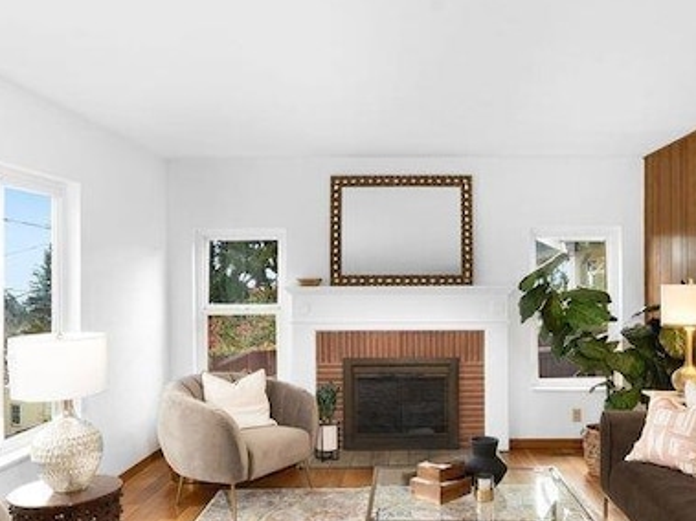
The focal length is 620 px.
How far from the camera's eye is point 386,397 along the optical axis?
5.24 metres

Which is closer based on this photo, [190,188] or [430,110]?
[430,110]

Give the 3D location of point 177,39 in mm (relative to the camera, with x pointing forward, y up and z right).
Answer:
(2853, 968, -738)

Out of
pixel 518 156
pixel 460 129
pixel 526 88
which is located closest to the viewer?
pixel 526 88

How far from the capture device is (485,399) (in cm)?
512

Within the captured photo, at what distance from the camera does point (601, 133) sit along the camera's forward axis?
14.4 feet

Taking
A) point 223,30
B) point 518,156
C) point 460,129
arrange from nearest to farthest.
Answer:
point 223,30
point 460,129
point 518,156

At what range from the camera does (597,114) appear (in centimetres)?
391

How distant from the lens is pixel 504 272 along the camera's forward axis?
5.28m

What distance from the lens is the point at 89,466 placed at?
2.86 meters

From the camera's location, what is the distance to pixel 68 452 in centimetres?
279

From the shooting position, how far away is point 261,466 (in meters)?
3.92

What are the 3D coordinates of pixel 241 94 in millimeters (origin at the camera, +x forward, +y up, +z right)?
(3637, 938, -590)

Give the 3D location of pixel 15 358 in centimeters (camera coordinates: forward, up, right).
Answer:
(279, -42, -141)

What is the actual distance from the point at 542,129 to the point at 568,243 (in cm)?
143

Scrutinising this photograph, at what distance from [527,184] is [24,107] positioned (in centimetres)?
370

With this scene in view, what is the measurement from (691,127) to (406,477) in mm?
3098

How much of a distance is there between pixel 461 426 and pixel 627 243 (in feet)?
6.96

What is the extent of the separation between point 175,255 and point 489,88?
3239mm

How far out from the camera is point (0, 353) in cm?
362

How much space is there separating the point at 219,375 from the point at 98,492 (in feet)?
6.15

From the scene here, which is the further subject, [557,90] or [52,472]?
[557,90]

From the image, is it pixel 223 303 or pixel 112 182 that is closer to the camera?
pixel 112 182
